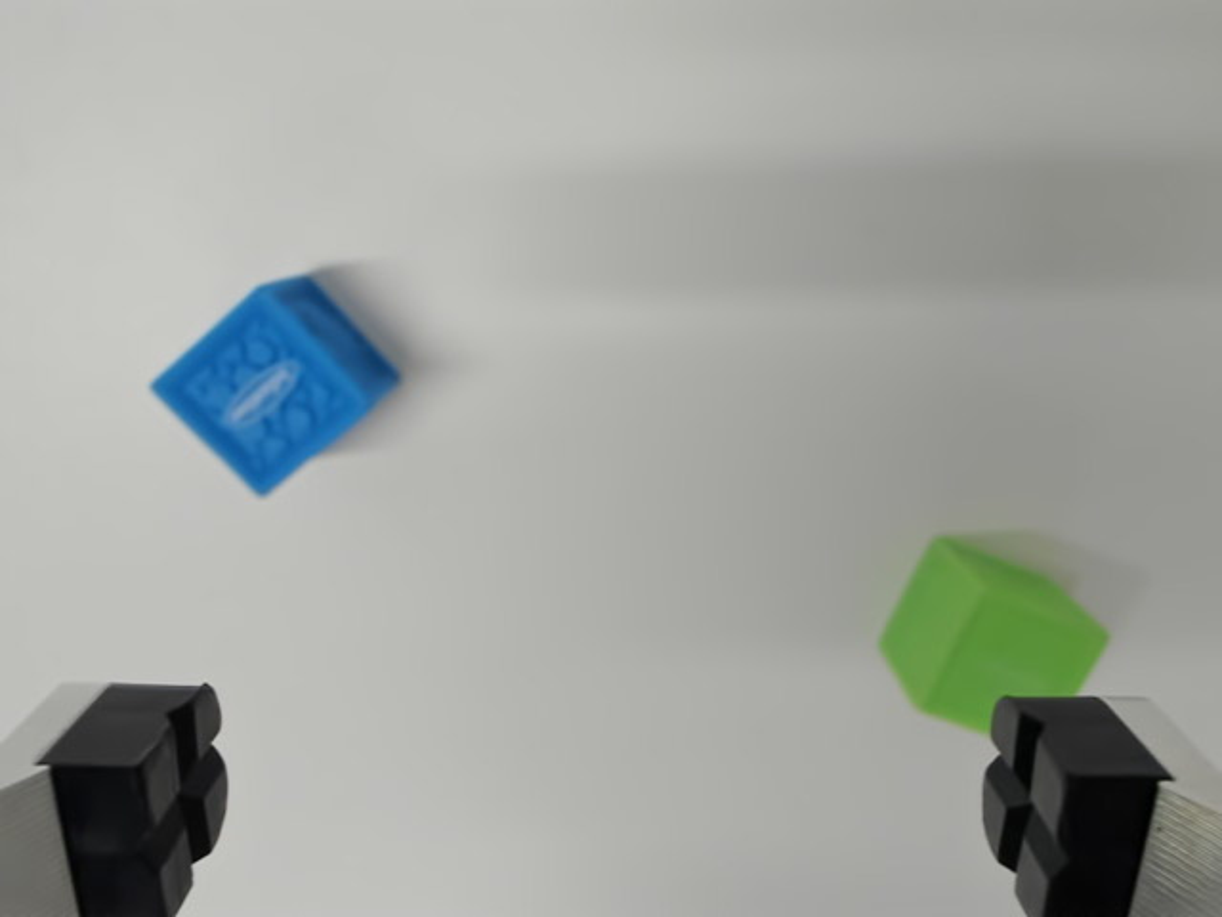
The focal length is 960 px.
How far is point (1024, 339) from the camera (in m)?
0.384
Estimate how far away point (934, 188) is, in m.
0.368
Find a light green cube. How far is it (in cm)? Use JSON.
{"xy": [982, 629], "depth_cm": 36.0}
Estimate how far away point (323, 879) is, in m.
0.448
